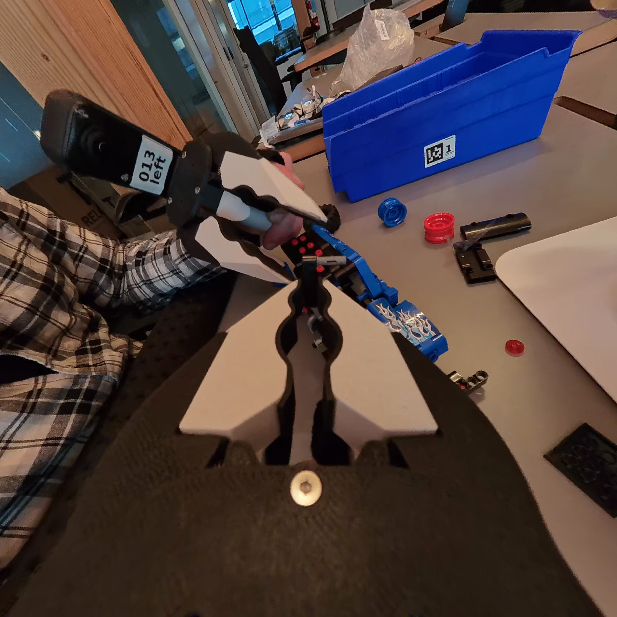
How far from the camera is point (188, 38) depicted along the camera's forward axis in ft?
10.953

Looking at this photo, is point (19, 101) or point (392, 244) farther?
point (19, 101)

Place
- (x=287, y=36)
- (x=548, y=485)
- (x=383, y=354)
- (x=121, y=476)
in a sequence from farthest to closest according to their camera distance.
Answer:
(x=287, y=36), (x=548, y=485), (x=383, y=354), (x=121, y=476)

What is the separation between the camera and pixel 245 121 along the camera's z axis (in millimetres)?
4330

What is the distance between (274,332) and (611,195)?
364 mm

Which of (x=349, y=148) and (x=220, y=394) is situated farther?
(x=349, y=148)

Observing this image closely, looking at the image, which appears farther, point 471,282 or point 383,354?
point 471,282

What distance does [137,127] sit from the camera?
18.9 centimetres

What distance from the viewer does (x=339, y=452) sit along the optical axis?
19.1 centimetres

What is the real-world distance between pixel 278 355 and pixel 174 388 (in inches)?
1.21

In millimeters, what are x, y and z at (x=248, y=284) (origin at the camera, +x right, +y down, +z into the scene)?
(-87, -35, 378)

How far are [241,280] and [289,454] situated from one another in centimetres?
25.9

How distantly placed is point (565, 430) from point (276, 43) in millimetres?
7060

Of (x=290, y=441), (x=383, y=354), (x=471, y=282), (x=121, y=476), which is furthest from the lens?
(x=471, y=282)

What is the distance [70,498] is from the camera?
0.730 ft

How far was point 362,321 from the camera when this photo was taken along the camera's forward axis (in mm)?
101

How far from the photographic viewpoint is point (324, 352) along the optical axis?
0.201 m

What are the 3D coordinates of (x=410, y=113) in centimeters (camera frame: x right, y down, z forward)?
(12.7, -24.3, 32.4)

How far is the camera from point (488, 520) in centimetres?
4.6

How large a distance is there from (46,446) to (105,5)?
2.560ft

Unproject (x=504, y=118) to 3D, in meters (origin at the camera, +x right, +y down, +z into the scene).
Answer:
(0.252, -0.245, 0.335)

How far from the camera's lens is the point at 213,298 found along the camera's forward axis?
1.164 ft

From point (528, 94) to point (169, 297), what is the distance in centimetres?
54.0
